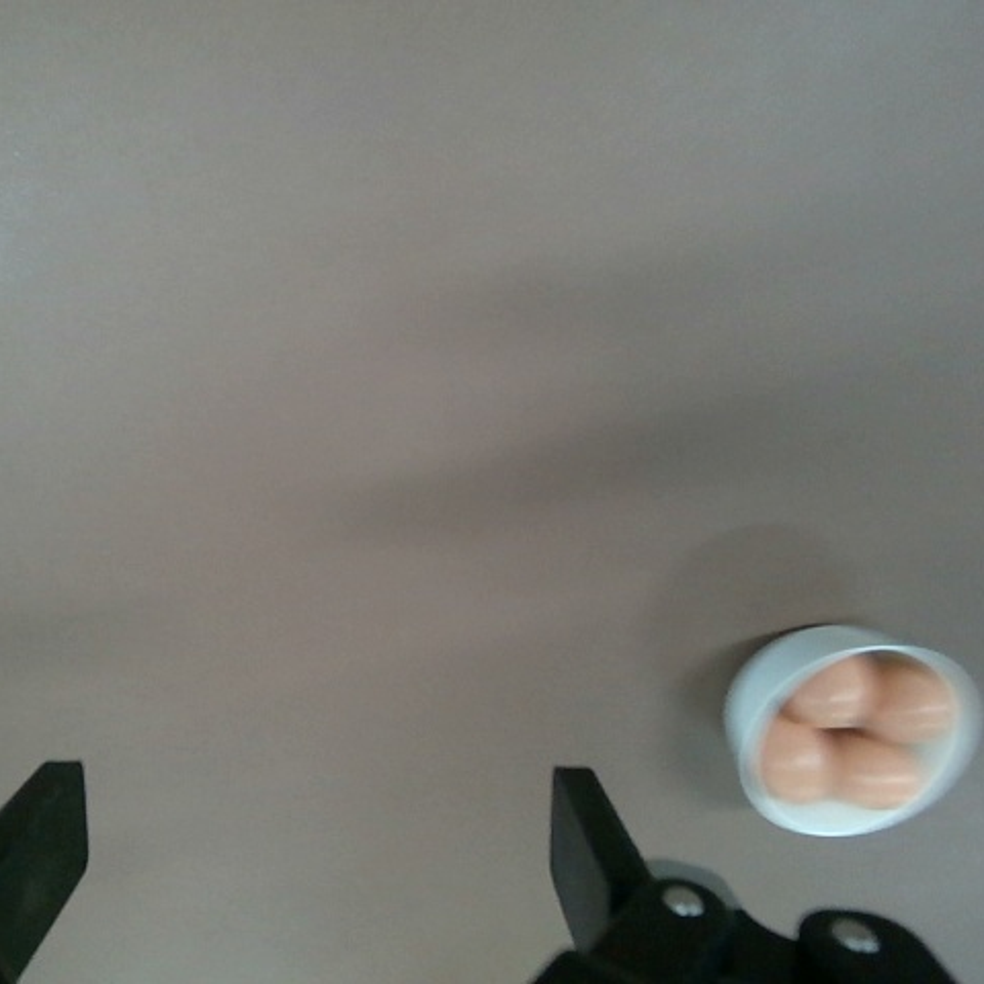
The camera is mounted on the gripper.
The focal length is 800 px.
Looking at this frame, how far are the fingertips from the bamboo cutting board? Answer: The camera can't see the bamboo cutting board from here.
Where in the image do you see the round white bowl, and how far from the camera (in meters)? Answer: [851, 730], 0.427 metres
